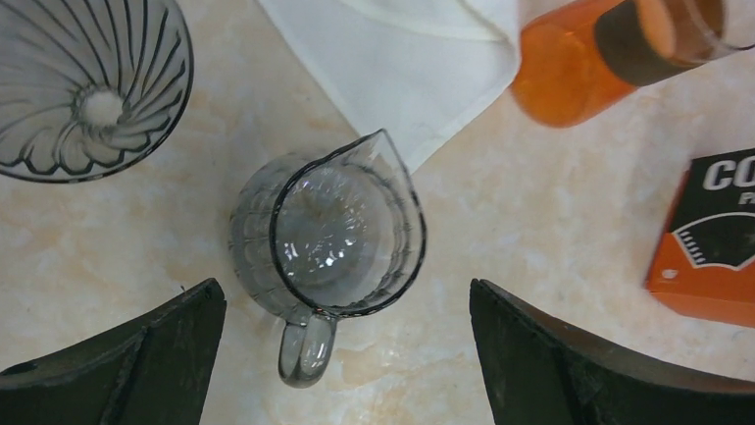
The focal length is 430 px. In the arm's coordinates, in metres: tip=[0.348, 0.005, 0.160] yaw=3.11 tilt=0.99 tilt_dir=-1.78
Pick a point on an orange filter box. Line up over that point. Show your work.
Orange filter box: pixel (701, 272)
Where the gripper would land: (291, 283)
Offset right in the image ~ 0.316 m
Offset up in the image ~ 0.008 m
Image right, in the arm's axes = (cos(yaw), sin(yaw)) = (cos(3.11), sin(3.11)) = (-1.000, 0.032)
Image up, in the arm's axes = (-sin(yaw), cos(yaw)) = (-0.032, -1.000)
Move = offset right * image right + offset up * image up = 0.316 * (-1.000, 0.032) + 0.008 * (-0.032, -1.000) = (-0.316, 0.002) m
Goal = tip + move = (0.348, 0.005) + (-0.316, 0.002) = (0.032, 0.007) m
Length of the move = sqrt((-0.316)**2 + 0.002**2) = 0.316 m
Lined up before moving (within 0.02 m)? 0.316 >= 0.02, so no
